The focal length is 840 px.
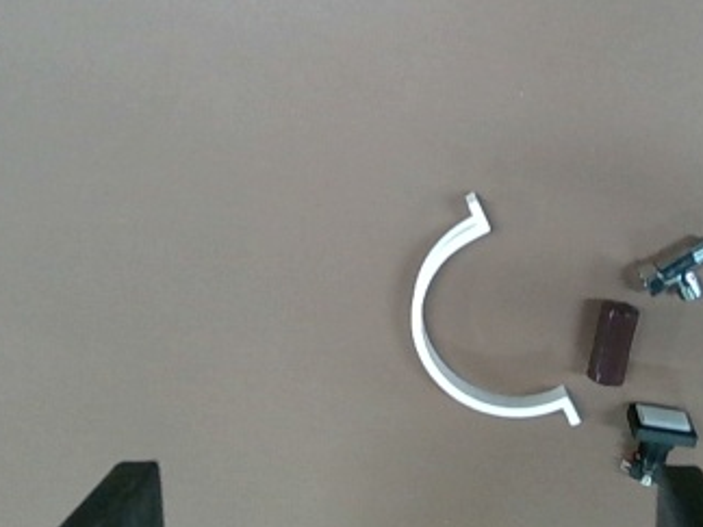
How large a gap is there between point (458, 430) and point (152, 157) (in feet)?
1.06

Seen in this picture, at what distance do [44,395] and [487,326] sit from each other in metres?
0.36

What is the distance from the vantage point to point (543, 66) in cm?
60.1

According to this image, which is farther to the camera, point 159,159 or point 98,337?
point 98,337

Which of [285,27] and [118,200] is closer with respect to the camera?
[285,27]

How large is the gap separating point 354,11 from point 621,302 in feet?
0.99

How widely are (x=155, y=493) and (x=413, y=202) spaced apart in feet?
1.60

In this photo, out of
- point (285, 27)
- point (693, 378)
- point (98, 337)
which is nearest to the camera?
point (285, 27)

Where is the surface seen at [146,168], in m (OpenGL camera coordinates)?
(-0.153, 0.073, -0.657)

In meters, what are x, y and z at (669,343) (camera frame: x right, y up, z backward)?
(0.253, -0.065, -0.651)

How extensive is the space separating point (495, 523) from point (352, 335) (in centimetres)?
20.4

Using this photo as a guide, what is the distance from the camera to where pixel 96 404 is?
2.357 ft

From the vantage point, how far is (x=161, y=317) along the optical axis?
27.20 inches

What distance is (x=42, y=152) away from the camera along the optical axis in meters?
0.66

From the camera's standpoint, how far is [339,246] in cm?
65.8

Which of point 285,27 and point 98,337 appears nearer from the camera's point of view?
point 285,27

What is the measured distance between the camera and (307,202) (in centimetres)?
65.1

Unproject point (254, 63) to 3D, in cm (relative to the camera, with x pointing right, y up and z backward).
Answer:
(-7.0, 14.8, -62.5)

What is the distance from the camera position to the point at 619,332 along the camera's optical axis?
0.63m

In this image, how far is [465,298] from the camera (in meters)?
0.66

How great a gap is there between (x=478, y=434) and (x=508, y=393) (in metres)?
0.04

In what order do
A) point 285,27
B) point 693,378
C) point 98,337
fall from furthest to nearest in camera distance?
point 98,337
point 693,378
point 285,27

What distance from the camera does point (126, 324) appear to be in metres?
0.70
